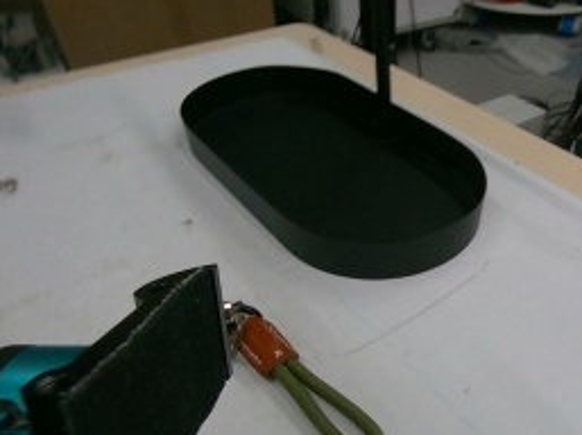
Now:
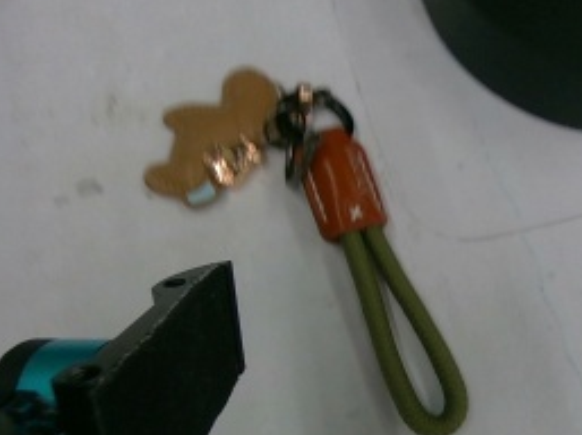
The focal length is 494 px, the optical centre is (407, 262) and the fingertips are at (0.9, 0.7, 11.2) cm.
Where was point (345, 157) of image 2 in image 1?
[261, 327]
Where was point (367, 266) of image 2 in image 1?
[293, 380]
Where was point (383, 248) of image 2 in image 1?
[301, 367]
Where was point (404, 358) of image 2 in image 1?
[335, 424]
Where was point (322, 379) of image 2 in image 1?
out of view
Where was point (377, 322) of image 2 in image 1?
[310, 407]
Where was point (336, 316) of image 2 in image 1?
[283, 420]
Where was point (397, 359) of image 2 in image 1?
[330, 424]
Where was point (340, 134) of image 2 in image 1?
[255, 318]
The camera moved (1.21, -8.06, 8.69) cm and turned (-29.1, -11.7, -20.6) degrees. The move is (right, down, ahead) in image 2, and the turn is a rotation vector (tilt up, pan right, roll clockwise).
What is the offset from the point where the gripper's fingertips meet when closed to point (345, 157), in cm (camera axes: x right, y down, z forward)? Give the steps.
Same point in image 1: (261, 327)
Lens distortion: small
Without the rotation = (261, 327) rotated by (29.1, 11.7, 20.6) degrees = (391, 32)
Parallax in y = 32 - 157 = -125 px
Pixels from centre = 32 - 262 = -230 px
Depth = (focal length * move down - pixels from centre * move ahead) / parallax = (494 * (-8.06) - (-230) * 8.69) / (-125) = (-3981.64 - (-1998.7)) / (-125) = -1982.94 / (-125) = 15.9 cm
Right of the camera = (x - centre x) * depth / focal length = (345 - 407) * 15.9 / 494 = -2.0 cm
Down from the camera = (y - centre y) * depth / focal length = (157 - 262) * 15.9 / 494 = -3.4 cm
Offset = (right, down, depth) - fingertips = (-2.0, -3.4, 15.9) - (0.9, 0.7, 11.2) = (-2.9, -4.1, 4.7) cm
Between the fingers? no
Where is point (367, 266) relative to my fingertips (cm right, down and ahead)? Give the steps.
Same point in image 1: (293, 380)
Lens distortion: small
Without the rotation = (293, 380) rotated by (29.1, 11.7, 20.6) degrees = (406, 98)
Parallax in y = 98 - 266 = -168 px
Pixels from centre = 98 - 262 = -164 px
Depth = (focal length * move down - pixels from centre * move ahead) / parallax = (494 * (-8.06) - (-164) * 8.69) / (-168) = (-3981.64 - (-1425.16)) / (-168) = -2556.48 / (-168) = 15.2 cm
Right of the camera = (x - centre x) * depth / focal length = (367 - 407) * 15.2 / 494 = -1.2 cm
Down from the camera = (y - centre y) * depth / focal length = (266 - 262) * 15.2 / 494 = 0.1 cm
Offset = (right, down, depth) - fingertips = (-1.2, 0.1, 15.2) - (0.9, 0.7, 11.2) = (-2.1, -0.6, 4.0) cm
Between the fingers? no
